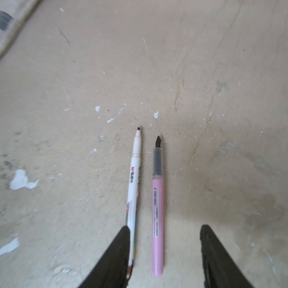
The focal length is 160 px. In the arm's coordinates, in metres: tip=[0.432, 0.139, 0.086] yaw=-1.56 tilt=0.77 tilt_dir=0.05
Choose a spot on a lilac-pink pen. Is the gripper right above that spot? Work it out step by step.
Lilac-pink pen: pixel (157, 214)
Spot straight below the gripper: (167, 220)
Error right in the picture ≈ -0.009 m
Error up in the picture ≈ 0.006 m
Picture right, in the arm's axes = (cos(yaw), sin(yaw)) = (cos(-1.56), sin(-1.56)) = (0.011, -1.000)
Picture up, in the arm's axes = (-sin(yaw), cos(yaw)) = (1.000, 0.011)
Move = error right × picture right + error up × picture up = -0.009 × (0.011, -1.000) + 0.006 × (1.000, 0.011) = (0.006, 0.009) m
New position = tip + move = (0.432, 0.139) + (0.006, 0.009) = (0.438, 0.148) m
Distance to move = √(0.006² + 0.009²) = 0.011 m
Lined up (within 0.02 m)? 0.011 < 0.02, so yes
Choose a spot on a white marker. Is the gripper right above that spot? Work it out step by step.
White marker: pixel (133, 185)
Spot straight below the gripper: (167, 220)
Error right in the picture ≈ -0.033 m
Error up in the picture ≈ 0.031 m
Picture right, in the arm's axes = (cos(yaw), sin(yaw)) = (cos(-1.56), sin(-1.56)) = (0.011, -1.000)
Picture up, in the arm's axes = (-sin(yaw), cos(yaw)) = (1.000, 0.011)
Move = error right × picture right + error up × picture up = -0.033 × (0.011, -1.000) + 0.031 × (1.000, 0.011) = (0.031, 0.033) m
New position = tip + move = (0.432, 0.139) + (0.031, 0.033) = (0.463, 0.172) m
Distance to move = √(0.031² + 0.033²) = 0.045 m
Lined up (within 0.02 m)? 0.045 ≥ 0.02, so no
